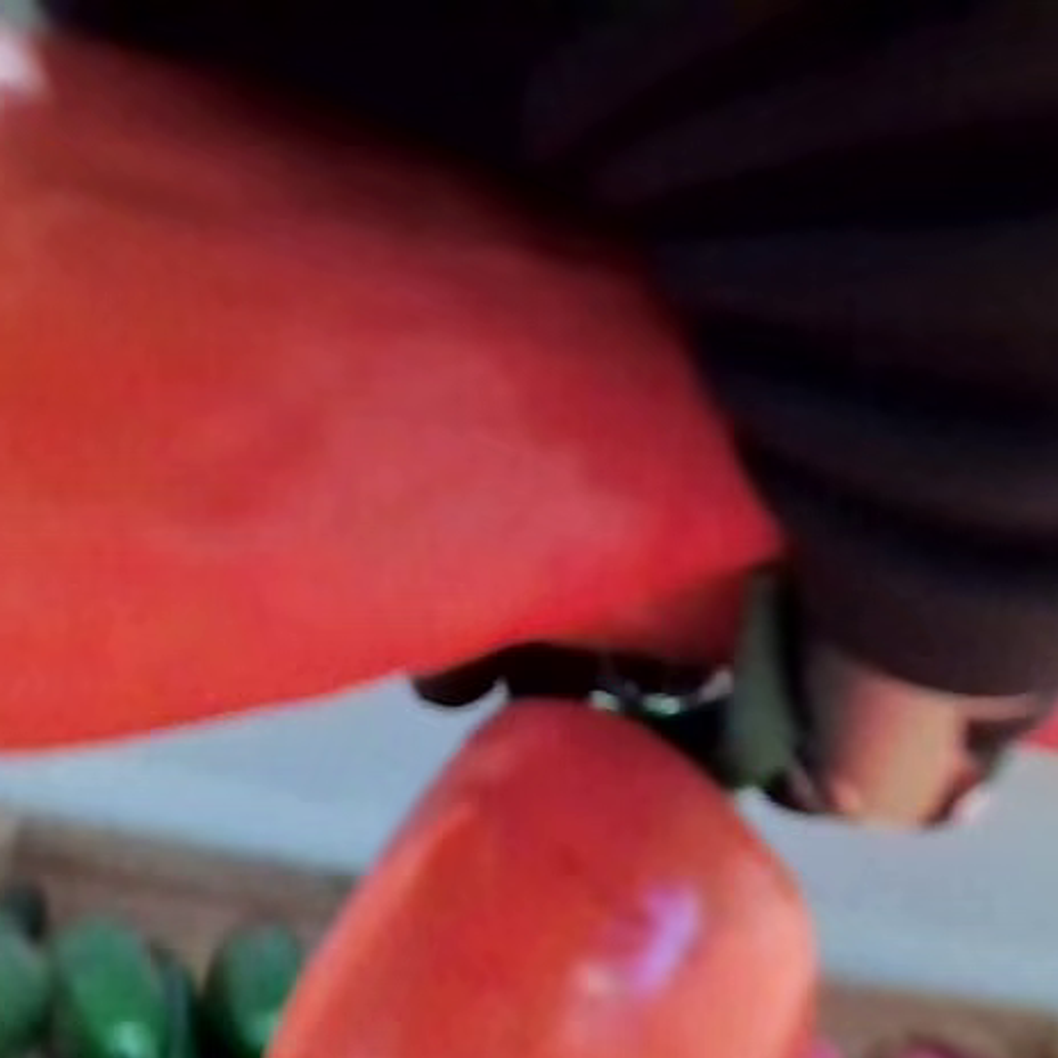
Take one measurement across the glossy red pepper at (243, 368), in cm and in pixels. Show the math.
Physical size ≈ 5.9 cm
Edge pixels: (243, 110), (243, 710)
Size in pixels = 710 − 110 = 600 px
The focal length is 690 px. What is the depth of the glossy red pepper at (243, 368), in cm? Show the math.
Distance from the camera = focal length × physical size ÷ size in pixels = 690 × 5.9 ÷ 600 = 6.8 cm
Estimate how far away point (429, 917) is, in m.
0.090
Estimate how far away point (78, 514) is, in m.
0.064
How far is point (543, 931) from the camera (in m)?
0.090
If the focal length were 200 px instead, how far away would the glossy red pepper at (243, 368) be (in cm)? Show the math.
Distance from the camera = focal length × physical size ÷ size in pixels = 200 × 5.9 ÷ 600 = 2.0 cm
